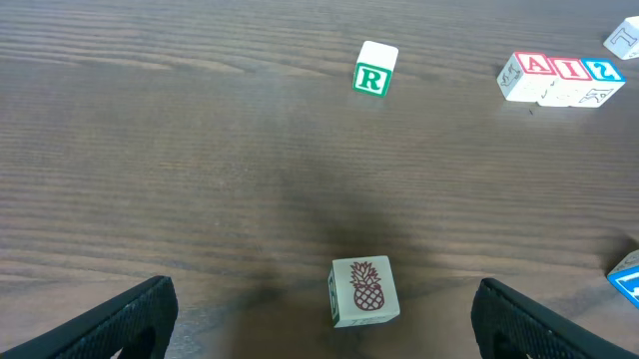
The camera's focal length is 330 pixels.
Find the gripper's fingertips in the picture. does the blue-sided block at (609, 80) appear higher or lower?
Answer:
Higher.
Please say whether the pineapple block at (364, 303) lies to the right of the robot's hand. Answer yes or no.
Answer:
Yes.
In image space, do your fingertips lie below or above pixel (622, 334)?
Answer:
Above.
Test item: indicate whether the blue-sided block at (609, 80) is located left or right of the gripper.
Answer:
Right.
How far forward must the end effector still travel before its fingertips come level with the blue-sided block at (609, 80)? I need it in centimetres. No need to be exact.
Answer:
21 centimetres.
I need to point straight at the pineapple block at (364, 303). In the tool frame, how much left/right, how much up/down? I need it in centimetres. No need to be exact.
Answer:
2 centimetres right; 5 centimetres down.
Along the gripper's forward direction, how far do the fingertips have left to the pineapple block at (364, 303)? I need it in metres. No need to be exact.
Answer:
0.04 metres.
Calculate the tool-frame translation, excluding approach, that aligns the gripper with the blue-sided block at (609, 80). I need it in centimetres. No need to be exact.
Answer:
24 centimetres right; 3 centimetres up.
